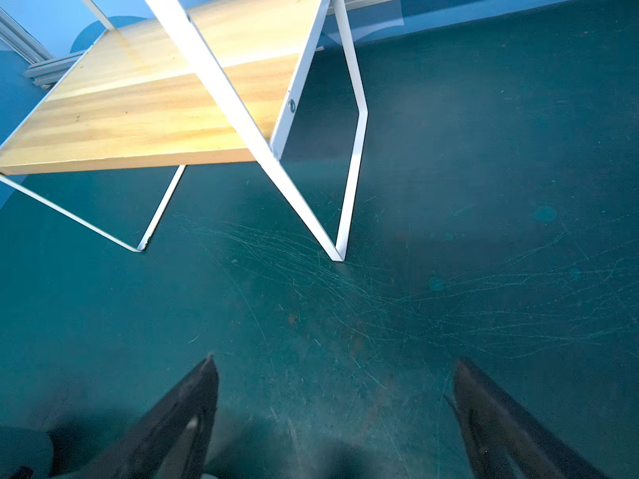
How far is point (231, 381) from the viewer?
0.266 meters

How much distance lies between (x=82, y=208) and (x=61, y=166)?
315 millimetres

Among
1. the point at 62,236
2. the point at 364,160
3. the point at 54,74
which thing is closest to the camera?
the point at 364,160

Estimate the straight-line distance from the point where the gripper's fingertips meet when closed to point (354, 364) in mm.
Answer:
156

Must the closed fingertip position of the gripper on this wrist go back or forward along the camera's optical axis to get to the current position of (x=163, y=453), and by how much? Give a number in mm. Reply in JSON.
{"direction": "back", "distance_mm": 25}

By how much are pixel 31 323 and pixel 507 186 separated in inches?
24.20

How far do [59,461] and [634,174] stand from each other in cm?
61.1

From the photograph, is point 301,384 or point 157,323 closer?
point 301,384

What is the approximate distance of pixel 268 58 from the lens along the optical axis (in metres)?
0.198

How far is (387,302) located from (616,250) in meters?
0.194

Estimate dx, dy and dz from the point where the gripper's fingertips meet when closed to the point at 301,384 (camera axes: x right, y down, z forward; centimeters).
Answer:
(-2.0, 7.3, 14.9)

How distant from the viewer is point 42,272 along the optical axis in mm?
427

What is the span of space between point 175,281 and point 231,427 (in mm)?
175

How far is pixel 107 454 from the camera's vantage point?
0.068m

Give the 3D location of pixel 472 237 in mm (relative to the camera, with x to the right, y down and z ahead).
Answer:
(149, -2, 256)

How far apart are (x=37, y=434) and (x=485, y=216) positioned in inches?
18.79

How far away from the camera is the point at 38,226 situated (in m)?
0.485

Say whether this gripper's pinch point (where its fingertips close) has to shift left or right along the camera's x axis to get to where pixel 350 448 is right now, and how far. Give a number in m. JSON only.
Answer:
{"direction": "right", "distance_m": 0.021}

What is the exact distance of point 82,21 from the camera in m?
0.529

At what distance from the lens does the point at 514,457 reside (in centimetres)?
6.6

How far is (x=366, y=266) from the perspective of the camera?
0.907 feet

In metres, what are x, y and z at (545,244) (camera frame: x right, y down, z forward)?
(0.205, 0.004, 0.235)

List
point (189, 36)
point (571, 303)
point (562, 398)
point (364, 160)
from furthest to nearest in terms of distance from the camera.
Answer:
point (364, 160)
point (571, 303)
point (562, 398)
point (189, 36)

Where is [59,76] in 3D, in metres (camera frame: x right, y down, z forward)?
(-0.577, -0.338, 0.608)

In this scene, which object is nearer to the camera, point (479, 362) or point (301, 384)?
point (479, 362)

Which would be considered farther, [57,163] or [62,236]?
[62,236]

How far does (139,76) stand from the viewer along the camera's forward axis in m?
0.249
